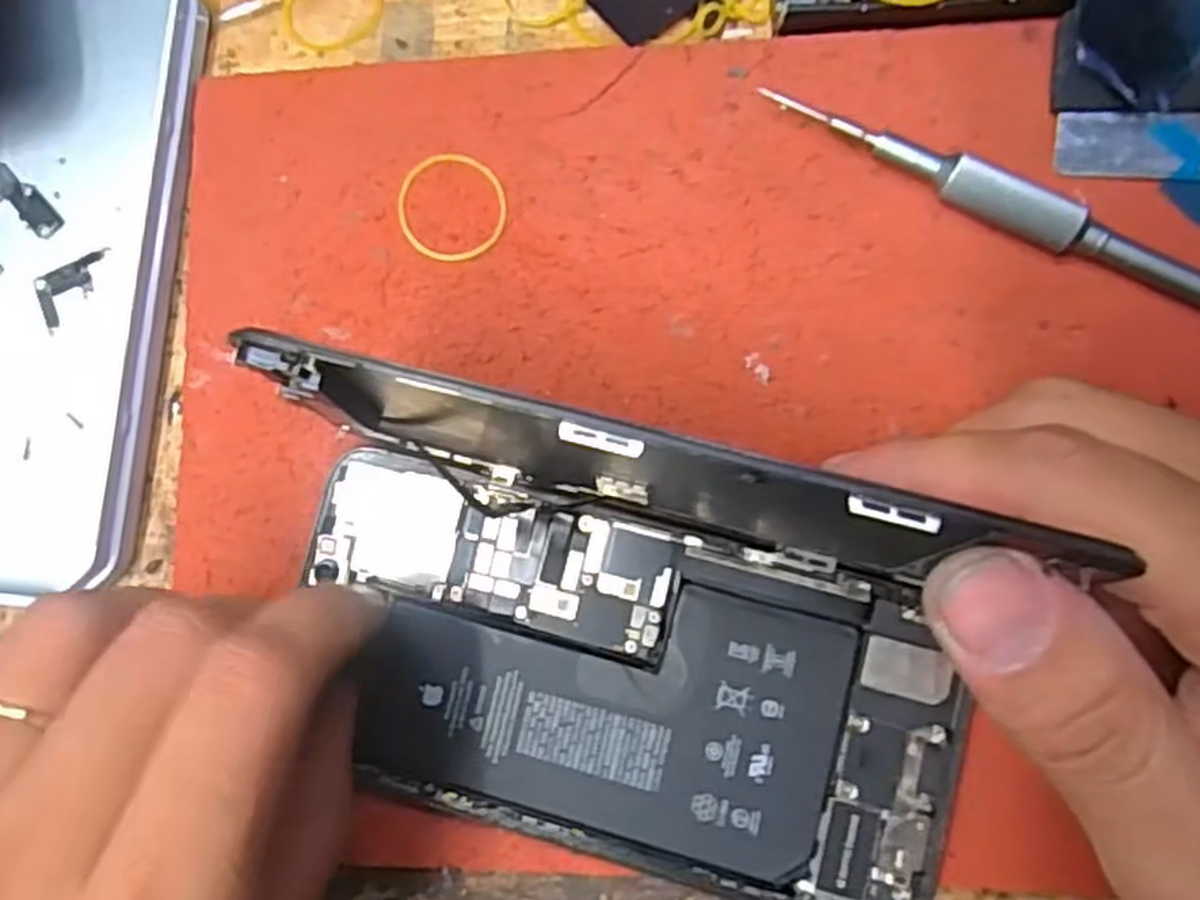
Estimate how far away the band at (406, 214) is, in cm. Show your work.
Endpoints: (395, 208), (509, 208)
Physical span ≈ 3.0 cm
Span in pixels = 509 - 395 = 114 px
Focal length ≈ 900 px
Distance = focal length · physical span / span in pixels = 900 · 3.0 / 114 = 23.7 cm
